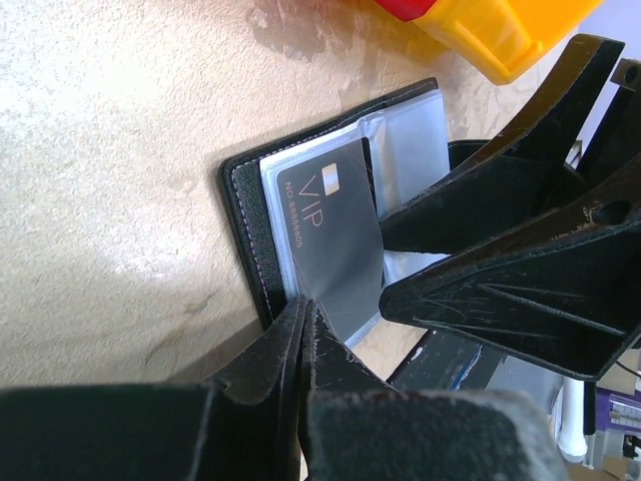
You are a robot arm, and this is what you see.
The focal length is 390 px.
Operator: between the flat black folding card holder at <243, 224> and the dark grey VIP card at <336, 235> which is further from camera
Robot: the dark grey VIP card
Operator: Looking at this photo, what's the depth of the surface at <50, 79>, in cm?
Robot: 8.7 centimetres
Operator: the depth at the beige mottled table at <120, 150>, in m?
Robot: 0.100 metres
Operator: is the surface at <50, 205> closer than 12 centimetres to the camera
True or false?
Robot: true
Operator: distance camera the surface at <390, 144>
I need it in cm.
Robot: 18.4 centimetres
